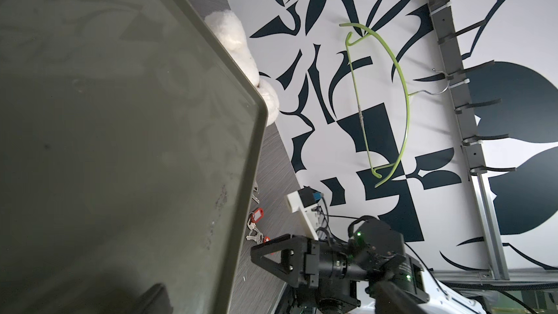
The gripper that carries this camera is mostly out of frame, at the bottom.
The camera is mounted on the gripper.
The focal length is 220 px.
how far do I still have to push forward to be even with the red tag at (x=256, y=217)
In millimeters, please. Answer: It's 341mm.
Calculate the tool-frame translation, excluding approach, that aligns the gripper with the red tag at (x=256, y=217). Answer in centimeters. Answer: Go 2.7cm left and 22.3cm down.
